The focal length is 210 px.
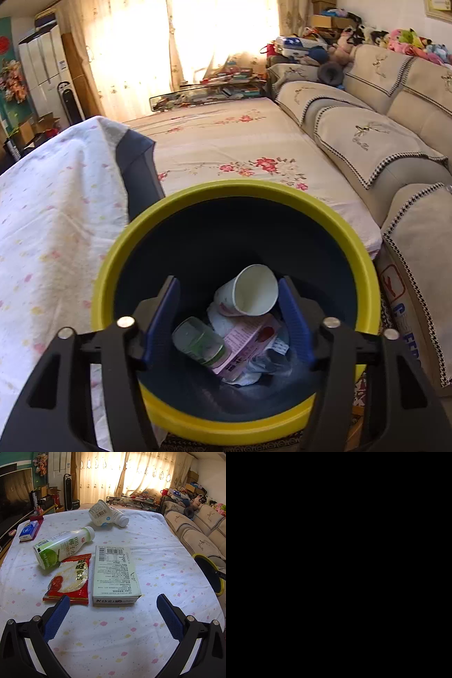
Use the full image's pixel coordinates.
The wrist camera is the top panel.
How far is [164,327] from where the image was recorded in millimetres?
86

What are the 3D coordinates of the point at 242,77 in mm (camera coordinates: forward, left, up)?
(1900, -174, 1605)

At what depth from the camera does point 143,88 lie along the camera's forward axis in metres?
2.048

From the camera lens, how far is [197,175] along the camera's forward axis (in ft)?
3.457

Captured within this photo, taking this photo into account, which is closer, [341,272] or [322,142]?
[341,272]

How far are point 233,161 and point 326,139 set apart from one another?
1.694 feet

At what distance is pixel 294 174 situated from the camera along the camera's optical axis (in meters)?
0.991

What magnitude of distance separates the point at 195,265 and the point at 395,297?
2.627 ft

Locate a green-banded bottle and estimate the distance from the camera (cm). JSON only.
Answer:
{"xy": [199, 342], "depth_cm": 23.6}

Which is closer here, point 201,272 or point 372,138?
point 201,272

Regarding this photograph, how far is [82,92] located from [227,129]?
1927 millimetres

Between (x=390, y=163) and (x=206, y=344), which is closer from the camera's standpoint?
(x=206, y=344)

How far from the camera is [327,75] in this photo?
1.342m

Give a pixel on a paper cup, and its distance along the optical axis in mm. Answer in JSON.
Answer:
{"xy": [255, 291], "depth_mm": 269}

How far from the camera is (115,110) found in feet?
7.025

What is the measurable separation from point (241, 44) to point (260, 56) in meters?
0.261

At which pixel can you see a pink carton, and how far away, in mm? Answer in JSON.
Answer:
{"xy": [248, 342], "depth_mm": 267}

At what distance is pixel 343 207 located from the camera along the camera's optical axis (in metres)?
0.808

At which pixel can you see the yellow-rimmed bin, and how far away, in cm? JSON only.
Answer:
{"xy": [368, 264], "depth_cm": 14.0}

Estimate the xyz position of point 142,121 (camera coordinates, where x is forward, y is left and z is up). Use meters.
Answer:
(1.933, 0.876, 1.106)

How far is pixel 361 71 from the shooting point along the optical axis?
1.103m
